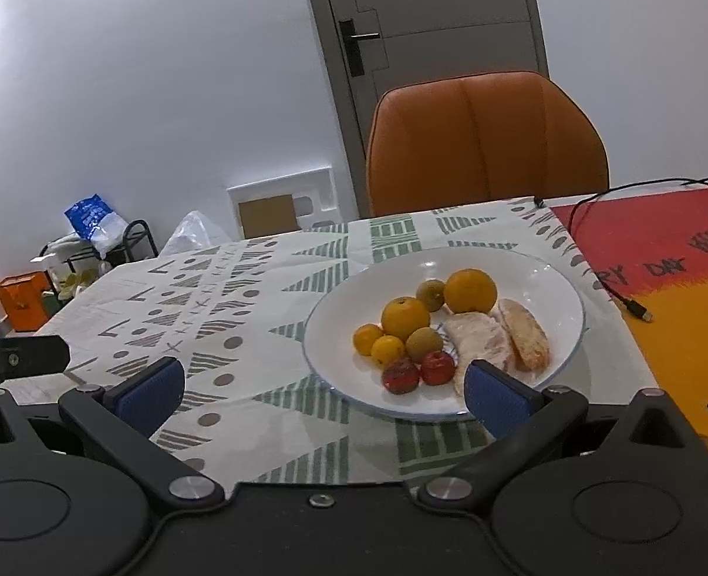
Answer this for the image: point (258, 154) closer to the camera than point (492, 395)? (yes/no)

No.

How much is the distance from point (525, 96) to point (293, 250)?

Approximately 57.0 centimeters.

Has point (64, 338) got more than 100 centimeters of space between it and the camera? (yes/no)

No.

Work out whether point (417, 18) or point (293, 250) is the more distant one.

Point (417, 18).

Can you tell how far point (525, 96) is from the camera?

Approximately 76.3 centimeters.

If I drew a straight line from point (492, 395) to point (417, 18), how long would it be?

Approximately 172.9 centimeters.

